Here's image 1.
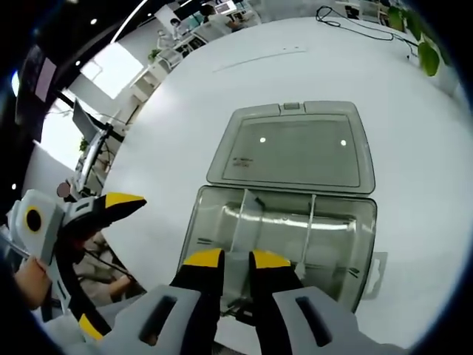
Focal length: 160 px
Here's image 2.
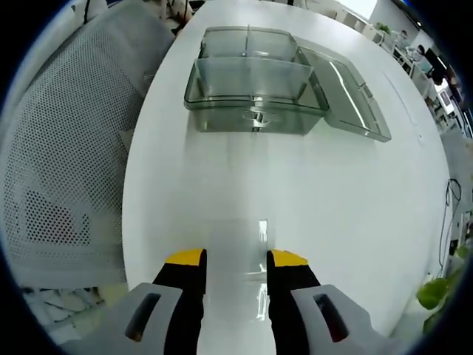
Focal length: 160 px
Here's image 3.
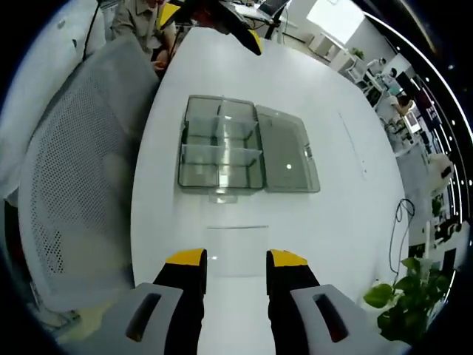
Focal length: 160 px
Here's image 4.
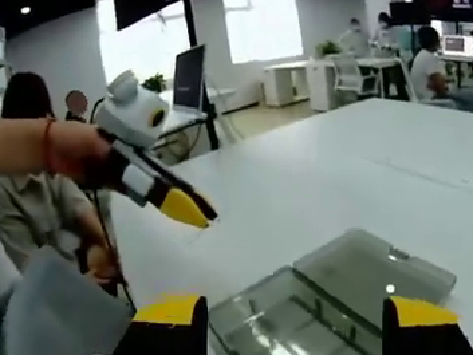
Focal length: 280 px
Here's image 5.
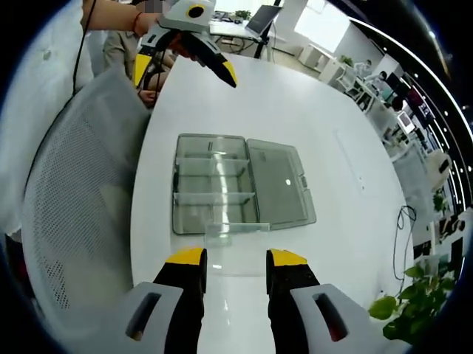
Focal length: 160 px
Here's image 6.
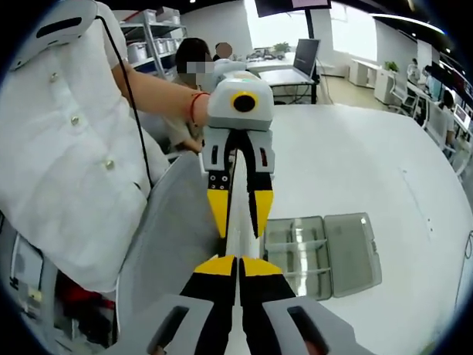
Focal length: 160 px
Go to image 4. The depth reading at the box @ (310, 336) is 10.3 inches.
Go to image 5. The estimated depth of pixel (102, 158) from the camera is 7.4 inches.
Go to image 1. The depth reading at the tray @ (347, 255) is 4.2 inches.
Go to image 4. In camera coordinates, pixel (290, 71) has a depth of 186.5 inches.
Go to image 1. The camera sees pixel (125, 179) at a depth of 14.7 inches.
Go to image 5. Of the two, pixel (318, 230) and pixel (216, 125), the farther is pixel (216, 125).
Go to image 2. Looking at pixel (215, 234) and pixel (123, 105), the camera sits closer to pixel (215, 234).
